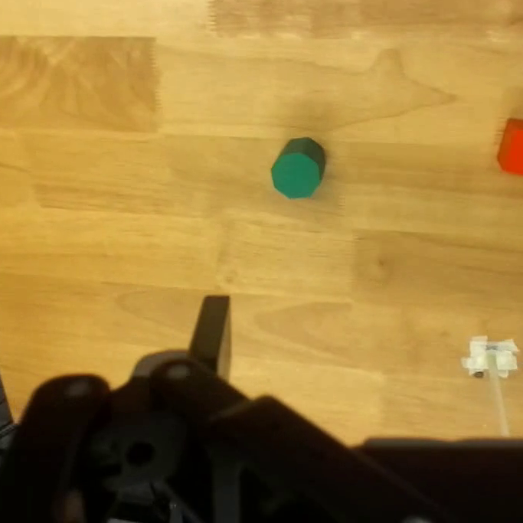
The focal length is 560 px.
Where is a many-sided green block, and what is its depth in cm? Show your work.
Position in the image: (300, 164)
Endpoints: (282, 194), (316, 143)
Size in pixels = √((316 - 282)² + (194 - 143)²) = 61 px
True size ≈ 4.9 cm
Distance from the camera = focal length · true size / size in pixels = 560 · 4.9 / 61 = 45.0 cm
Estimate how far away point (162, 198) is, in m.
0.504
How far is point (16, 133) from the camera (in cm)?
49.9
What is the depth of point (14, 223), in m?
0.545
